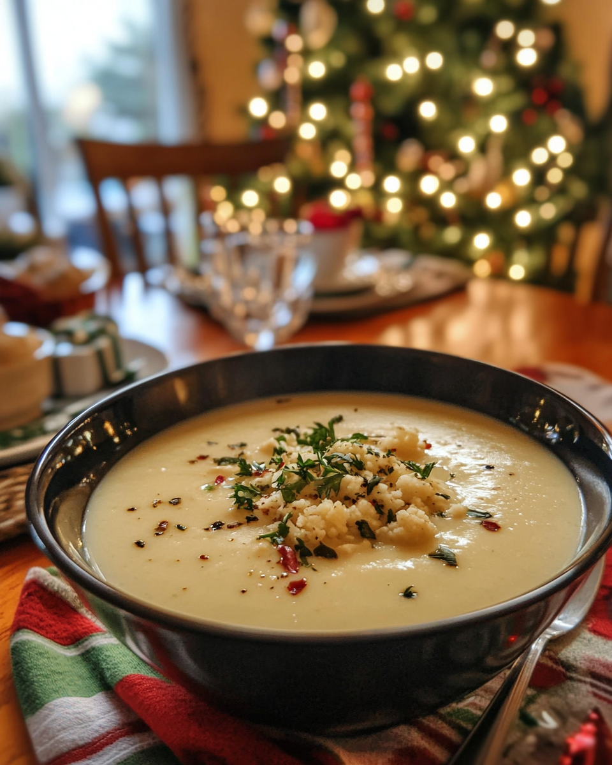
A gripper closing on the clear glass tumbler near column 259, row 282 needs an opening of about three inches.
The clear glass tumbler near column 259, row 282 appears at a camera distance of thirty-three inches.
